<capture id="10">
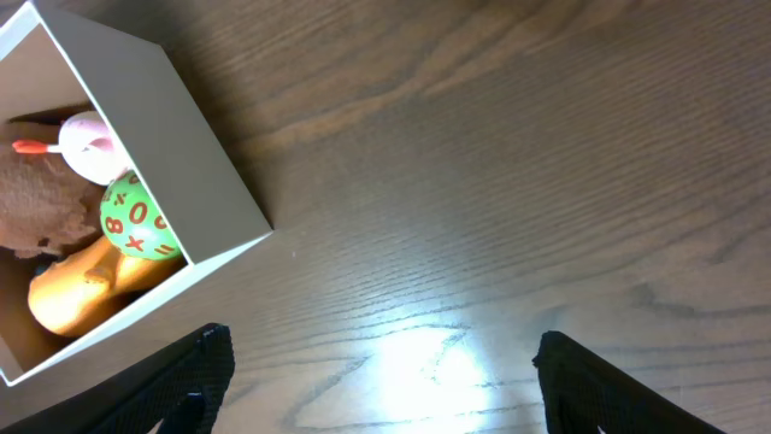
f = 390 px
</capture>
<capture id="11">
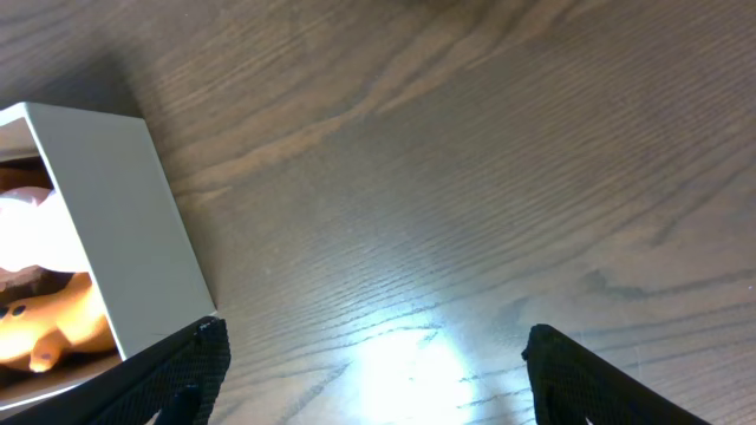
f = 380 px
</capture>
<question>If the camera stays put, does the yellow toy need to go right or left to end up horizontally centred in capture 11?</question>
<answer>Right.</answer>
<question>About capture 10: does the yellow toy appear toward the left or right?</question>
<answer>Left.</answer>
